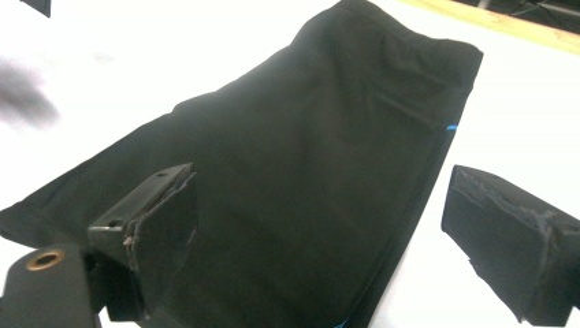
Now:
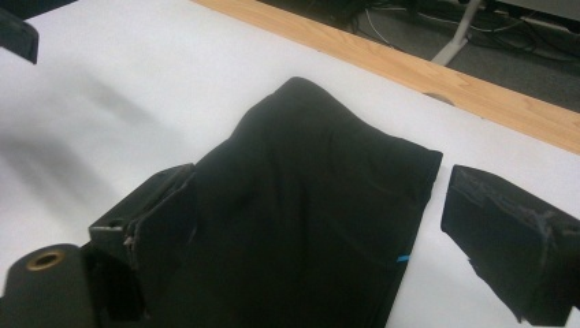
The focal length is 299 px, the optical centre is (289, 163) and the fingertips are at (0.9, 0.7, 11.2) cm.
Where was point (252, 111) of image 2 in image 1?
[309, 23]
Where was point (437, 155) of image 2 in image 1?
[478, 53]
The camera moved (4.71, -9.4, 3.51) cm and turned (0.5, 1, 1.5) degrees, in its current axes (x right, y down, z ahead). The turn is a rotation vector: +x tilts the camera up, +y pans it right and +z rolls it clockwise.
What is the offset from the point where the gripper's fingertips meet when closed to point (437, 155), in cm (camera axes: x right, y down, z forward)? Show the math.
Same point in image 1: (478, 53)
Lens distortion: small
With the camera's turn undone = (478, 53) rotated by (-0.5, -1, -1.5) degrees = (467, 52)
Disparity in y = 52 - 155 = -103 px
Pixels from centre = 52 - 163 = -111 px
Depth = (focal length * move down - pixels from centre * move ahead) / disparity = (299 * (-9.4) - (-111) * 3.51) / (-103) = (-2810.6 - (-389.61)) / (-103) = -2420.99 / (-103) = 23.5 cm
Right of the camera = (x - centre x) * depth / focal length = (437 - 289) * 23.5 / 299 = 11.6 cm
Down from the camera = (y - centre y) * depth / focal length = (155 - 163) * 23.5 / 299 = -0.6 cm
Offset = (right, down, depth) - fingertips = (11.6, -0.6, 23.5) - (0.9, 0.7, 11.2) = (10.7, -1.3, 12.3) cm
Would closing now pinch that exact spot? no
